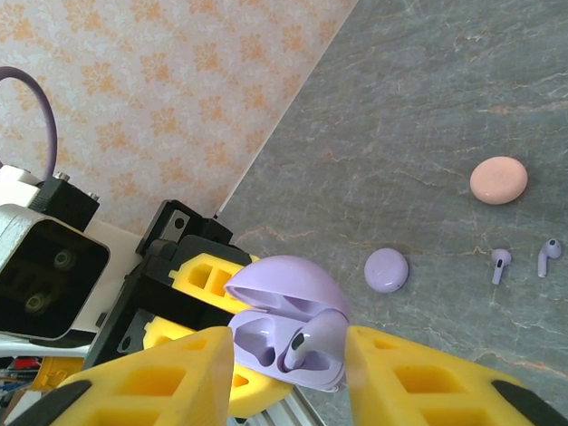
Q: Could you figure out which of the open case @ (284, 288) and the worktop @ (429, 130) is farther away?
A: The worktop.
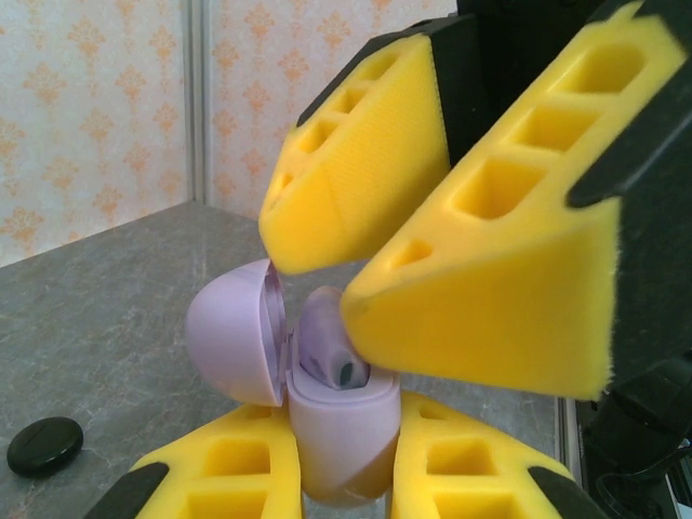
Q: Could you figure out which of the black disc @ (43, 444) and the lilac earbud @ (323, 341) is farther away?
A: The black disc.
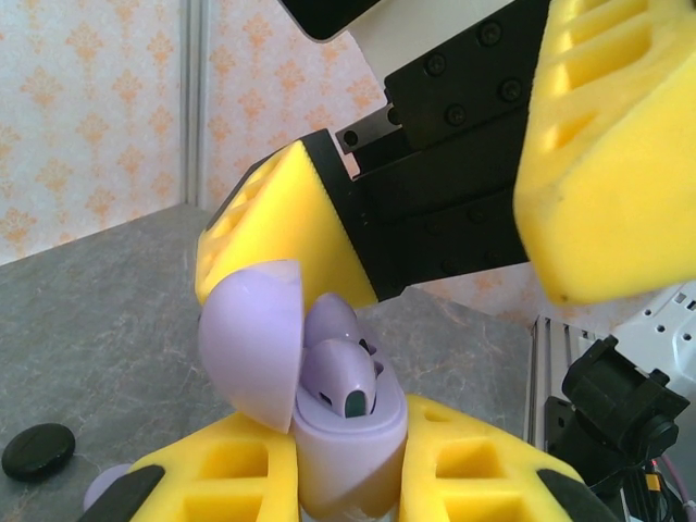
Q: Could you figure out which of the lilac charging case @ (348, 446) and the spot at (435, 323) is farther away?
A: The spot at (435, 323).
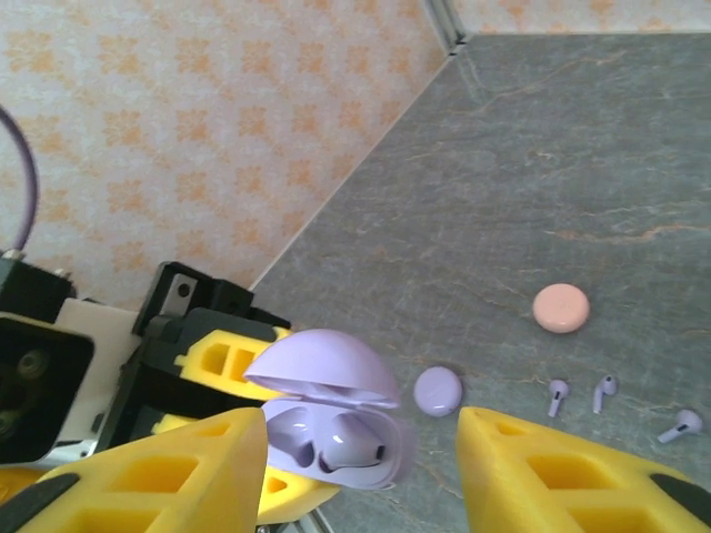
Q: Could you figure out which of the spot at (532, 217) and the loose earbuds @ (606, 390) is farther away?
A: The spot at (532, 217).
